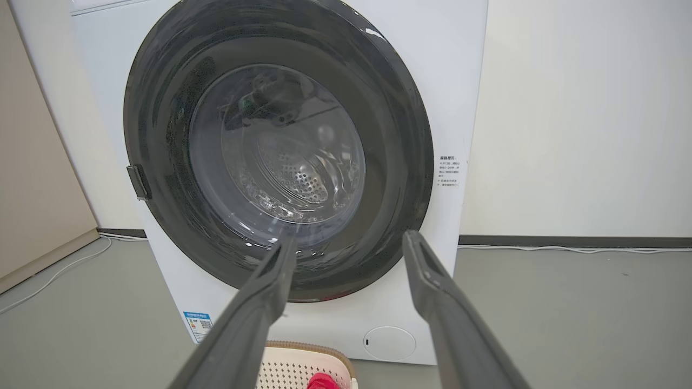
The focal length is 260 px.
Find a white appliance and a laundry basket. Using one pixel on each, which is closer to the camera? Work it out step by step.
White appliance: at (344, 53), depth ~ 30.6 cm
Laundry basket: at (294, 361), depth ~ 49.8 cm
Comparison: 30.6 < 49.8
Closer to the camera: white appliance
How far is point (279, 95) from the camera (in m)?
0.383
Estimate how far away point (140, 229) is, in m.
1.168
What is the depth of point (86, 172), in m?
1.084
